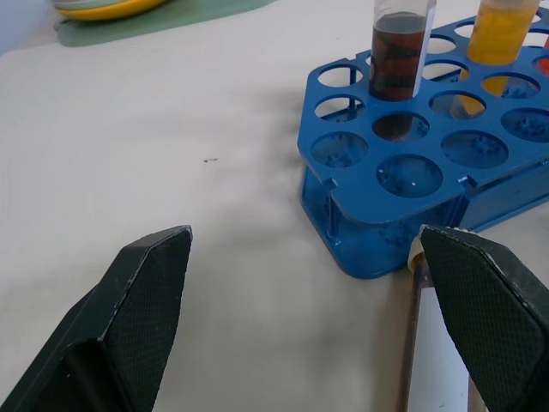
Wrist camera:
the point at x=498, y=159 further than 0.082 m from cam
Format: JSON
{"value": true}
Depth estimate for the point at x=486, y=323, please. [metres] Format: JSON
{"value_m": 0.07}
Which has the lower depth value, the point at x=85, y=315 or the point at x=418, y=145? Format: JSON
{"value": "point at x=85, y=315"}
Depth of the point at x=309, y=109 from the viewer (metres)? Format: JSON
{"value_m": 0.19}
Can you tell me which is farther away, the point at x=485, y=378 or the point at x=292, y=297? Format: JSON
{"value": "point at x=292, y=297"}
Report the point-to-point distance between the point at x=498, y=159 and the point at x=486, y=323. [metres] Format: JSON
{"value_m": 0.11}
How far is the point at x=309, y=109 from the point at x=85, y=315 (metres)? Format: JSON
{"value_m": 0.16}
How much is the distance from the point at x=418, y=145 to the point at x=485, y=378 (metres)? Format: JSON
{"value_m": 0.11}
